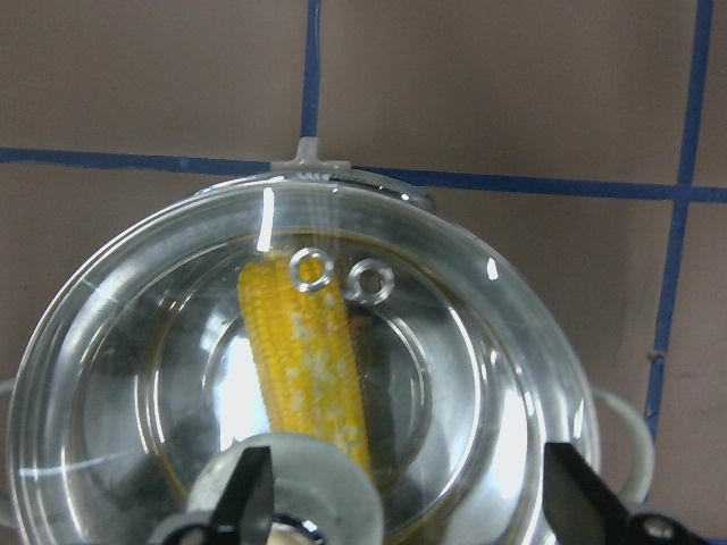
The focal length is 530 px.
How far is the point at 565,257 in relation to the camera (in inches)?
13.46

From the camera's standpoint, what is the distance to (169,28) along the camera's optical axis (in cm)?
32.8

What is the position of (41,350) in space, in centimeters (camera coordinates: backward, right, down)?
(-21.4, -13.2, 3.2)

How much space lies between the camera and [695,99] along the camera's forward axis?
1.078 feet

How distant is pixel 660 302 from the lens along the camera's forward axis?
0.345m

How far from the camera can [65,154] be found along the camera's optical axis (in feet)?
1.110

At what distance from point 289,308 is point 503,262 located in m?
0.102

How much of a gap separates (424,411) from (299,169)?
164mm

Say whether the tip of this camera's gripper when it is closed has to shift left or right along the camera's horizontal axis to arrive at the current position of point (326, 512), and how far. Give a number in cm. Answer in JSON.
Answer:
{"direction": "left", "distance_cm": 2.5}

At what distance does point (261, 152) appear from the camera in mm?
337

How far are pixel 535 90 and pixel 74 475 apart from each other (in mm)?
327

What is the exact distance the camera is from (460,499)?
28.4cm

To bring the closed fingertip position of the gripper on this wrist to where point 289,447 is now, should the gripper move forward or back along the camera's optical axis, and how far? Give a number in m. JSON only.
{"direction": "forward", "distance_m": 0.023}

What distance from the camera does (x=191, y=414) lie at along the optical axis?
31.1 cm

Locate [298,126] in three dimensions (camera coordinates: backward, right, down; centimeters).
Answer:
(-33.4, -4.3, -9.2)

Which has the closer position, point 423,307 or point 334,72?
point 423,307

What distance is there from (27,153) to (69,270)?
0.260ft

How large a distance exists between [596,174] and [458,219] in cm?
9.2

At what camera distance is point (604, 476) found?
360 mm

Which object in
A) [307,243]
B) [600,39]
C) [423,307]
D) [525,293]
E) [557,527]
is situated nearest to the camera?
[557,527]

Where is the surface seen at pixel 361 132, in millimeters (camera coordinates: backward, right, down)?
(-334, -3, -89)

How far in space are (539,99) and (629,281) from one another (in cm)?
13.1

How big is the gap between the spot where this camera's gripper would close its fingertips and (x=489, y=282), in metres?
0.086

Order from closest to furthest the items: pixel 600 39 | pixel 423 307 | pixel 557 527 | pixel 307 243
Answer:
pixel 557 527
pixel 307 243
pixel 423 307
pixel 600 39

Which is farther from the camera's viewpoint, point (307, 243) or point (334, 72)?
point (334, 72)

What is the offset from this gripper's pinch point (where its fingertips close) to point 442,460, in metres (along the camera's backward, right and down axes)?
(-0.146, 0.033, 0.051)

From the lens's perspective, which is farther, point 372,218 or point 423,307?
point 423,307
